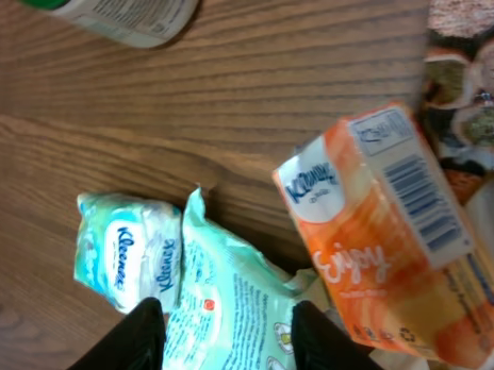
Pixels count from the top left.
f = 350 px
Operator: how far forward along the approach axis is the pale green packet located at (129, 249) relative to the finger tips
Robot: About 0.067 metres.
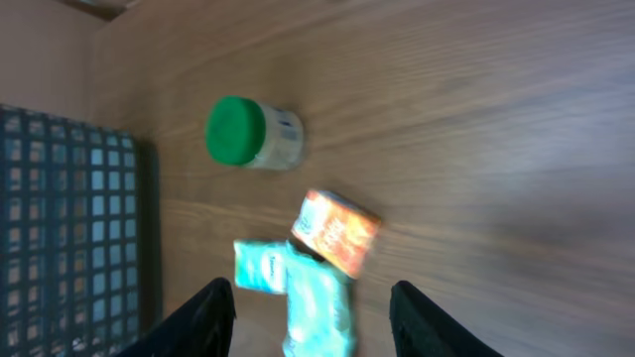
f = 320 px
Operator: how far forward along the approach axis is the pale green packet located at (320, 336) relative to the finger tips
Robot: About 0.141 metres.
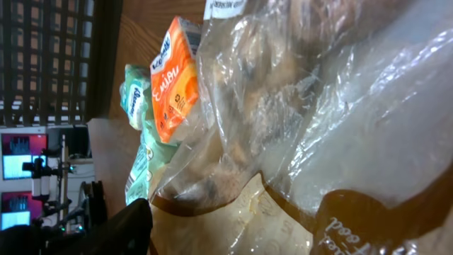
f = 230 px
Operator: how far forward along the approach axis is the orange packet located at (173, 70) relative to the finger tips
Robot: About 0.071 metres.
